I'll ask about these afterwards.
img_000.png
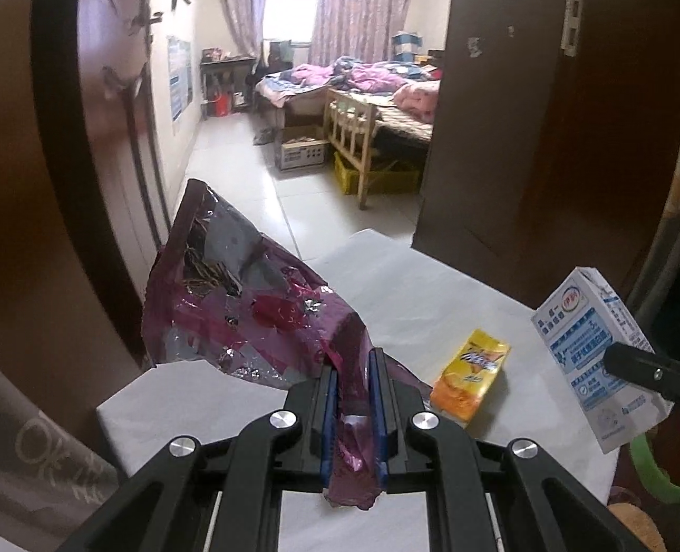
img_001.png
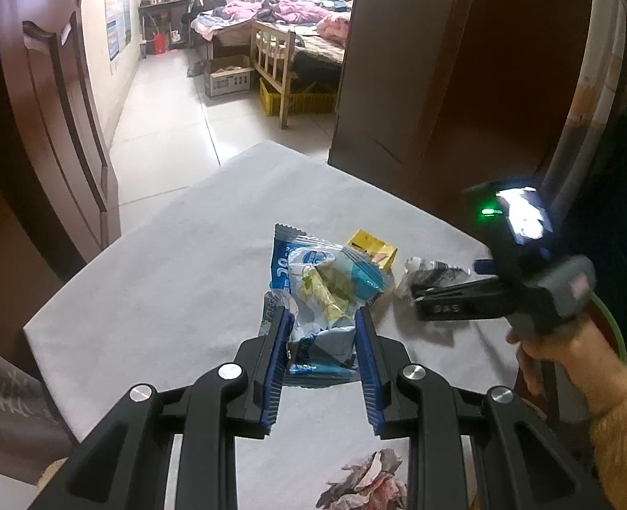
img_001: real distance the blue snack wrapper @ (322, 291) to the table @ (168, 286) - 26.0 centimeters
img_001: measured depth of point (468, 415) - 6.3 centimeters
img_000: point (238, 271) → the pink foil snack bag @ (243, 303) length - 1.2 centimeters
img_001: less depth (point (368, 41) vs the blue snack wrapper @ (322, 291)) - the blue snack wrapper @ (322, 291)
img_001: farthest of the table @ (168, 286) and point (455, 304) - the table @ (168, 286)
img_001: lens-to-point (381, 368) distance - 8.2 centimeters
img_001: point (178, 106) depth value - 164.9 centimeters
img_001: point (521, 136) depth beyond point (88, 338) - 10.5 centimeters
